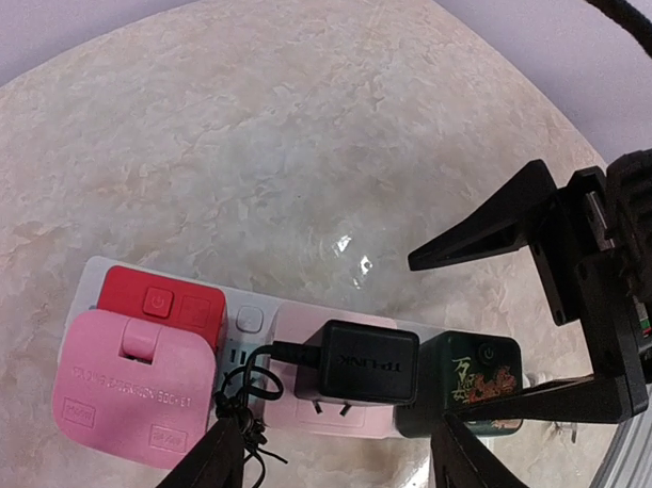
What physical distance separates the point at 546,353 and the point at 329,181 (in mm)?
255

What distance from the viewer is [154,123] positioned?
299mm

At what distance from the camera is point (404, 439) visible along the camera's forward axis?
240 millimetres

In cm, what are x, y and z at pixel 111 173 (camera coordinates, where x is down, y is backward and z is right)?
(-5.8, -27.0, -17.5)

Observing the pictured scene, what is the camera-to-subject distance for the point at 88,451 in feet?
0.605

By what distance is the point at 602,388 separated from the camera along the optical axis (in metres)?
0.112

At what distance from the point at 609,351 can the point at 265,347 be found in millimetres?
136

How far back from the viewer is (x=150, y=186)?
0.274 metres

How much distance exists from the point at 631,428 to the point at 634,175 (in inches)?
15.96

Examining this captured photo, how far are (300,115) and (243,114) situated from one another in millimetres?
53

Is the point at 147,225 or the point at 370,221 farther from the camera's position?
the point at 370,221

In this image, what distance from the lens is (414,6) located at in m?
0.514

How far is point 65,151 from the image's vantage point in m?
0.266

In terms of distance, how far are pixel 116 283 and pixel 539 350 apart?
0.335 metres

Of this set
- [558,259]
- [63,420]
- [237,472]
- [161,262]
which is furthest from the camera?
[161,262]

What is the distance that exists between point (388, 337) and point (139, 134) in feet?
0.913

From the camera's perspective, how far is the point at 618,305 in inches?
4.64

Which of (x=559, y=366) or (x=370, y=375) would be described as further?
(x=559, y=366)

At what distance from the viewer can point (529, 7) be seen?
48.2cm

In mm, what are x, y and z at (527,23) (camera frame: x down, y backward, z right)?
(-376, -501, 341)

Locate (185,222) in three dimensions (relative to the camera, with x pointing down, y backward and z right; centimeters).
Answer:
(-1.6, -26.9, -10.5)

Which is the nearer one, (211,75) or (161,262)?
(161,262)

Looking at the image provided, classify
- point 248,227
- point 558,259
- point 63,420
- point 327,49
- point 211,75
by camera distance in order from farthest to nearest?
point 327,49
point 211,75
point 248,227
point 558,259
point 63,420
